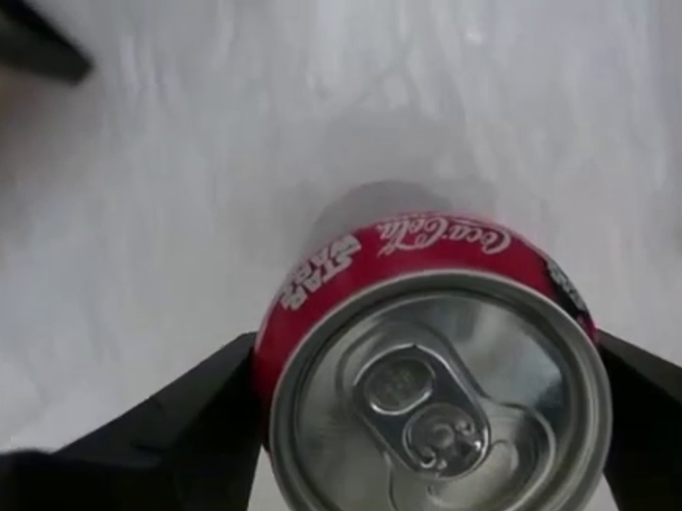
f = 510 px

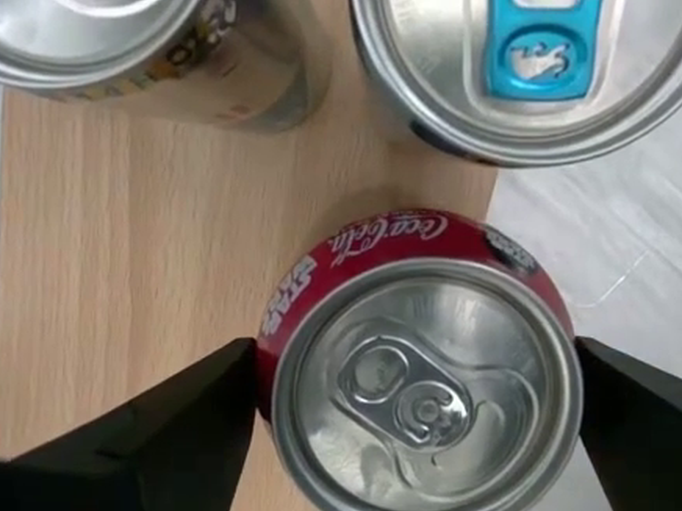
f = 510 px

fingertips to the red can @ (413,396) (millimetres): 18
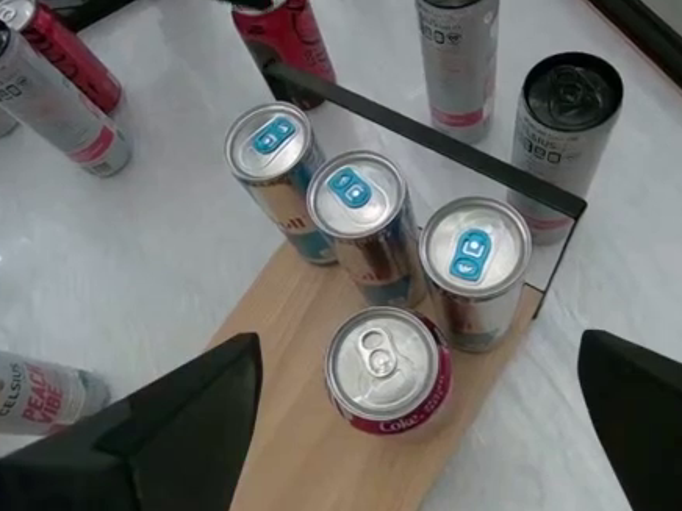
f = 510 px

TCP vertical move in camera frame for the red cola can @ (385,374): down
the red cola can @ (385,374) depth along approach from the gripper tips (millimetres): 111
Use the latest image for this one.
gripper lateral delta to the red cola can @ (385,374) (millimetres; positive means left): +5
